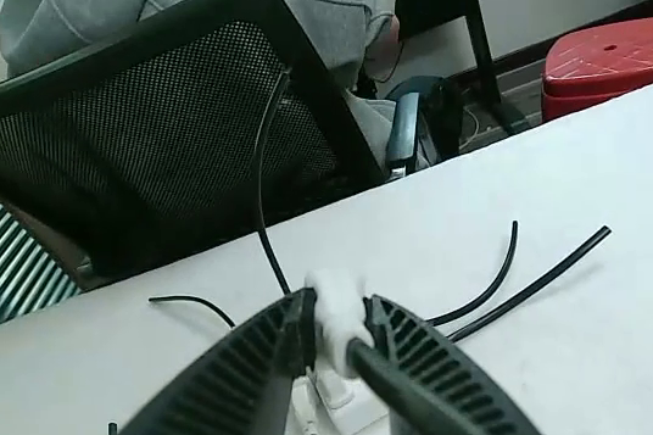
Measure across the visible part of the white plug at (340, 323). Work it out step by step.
Physical size ≈ 1.2 cm
Opposite edges: (316, 327), (365, 320)
Size in the image = √((365 - 316)² + (327 - 320)²) = 49 px
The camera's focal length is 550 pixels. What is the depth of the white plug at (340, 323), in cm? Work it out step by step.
Distance = focal length × physical size / size in the image = 550 × 1.2 / 49 = 13.5 cm
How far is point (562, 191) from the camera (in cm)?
36.8
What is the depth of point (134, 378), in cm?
39.2
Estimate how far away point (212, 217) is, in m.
0.675
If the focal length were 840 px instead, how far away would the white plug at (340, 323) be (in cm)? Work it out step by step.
Distance = focal length × physical size / size in the image = 840 × 1.2 / 49 = 20.6 cm
